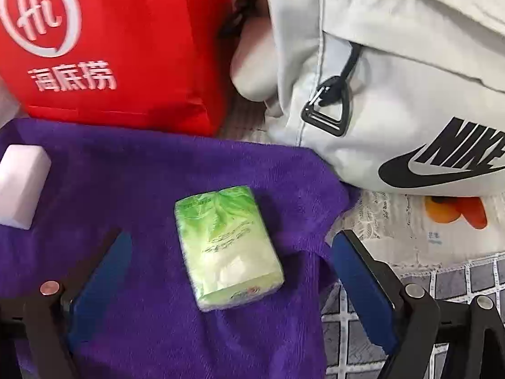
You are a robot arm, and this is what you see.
Prompt: Hauling the foam block at (11, 202) over to the green tissue pack, which side of the foam block at (11, 202) is the trailing side, right or left?
Response: left

Prompt: After a 180-degree roll of the camera about its lens axis, is the foam block at (11, 202) pictured to the right or left of the green tissue pack?
Response: right

Prompt: If the image were mirrored left to right before planning, on which side, left or right, would the grey Nike bag at (420, 83) appear?
Response: left

